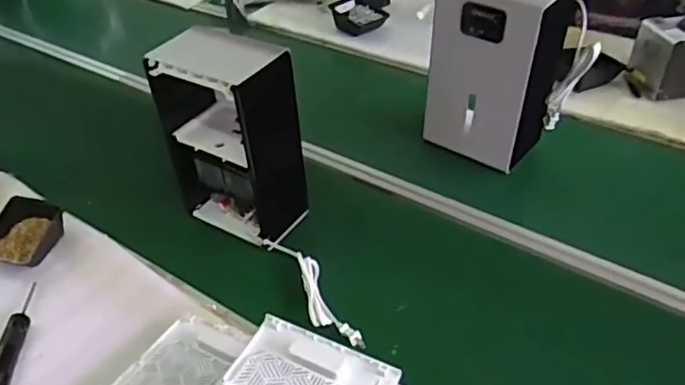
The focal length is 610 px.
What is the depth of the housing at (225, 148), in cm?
108.8
